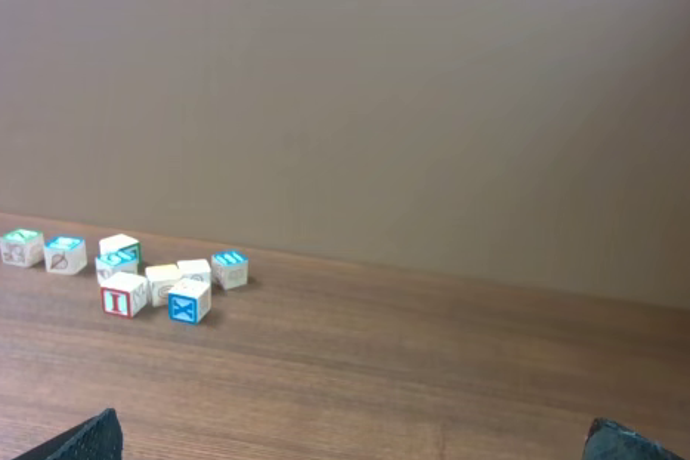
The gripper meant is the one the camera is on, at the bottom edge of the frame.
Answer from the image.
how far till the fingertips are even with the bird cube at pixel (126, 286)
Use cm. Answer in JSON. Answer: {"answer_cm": 32.6}
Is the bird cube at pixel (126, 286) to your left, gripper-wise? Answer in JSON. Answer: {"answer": true}
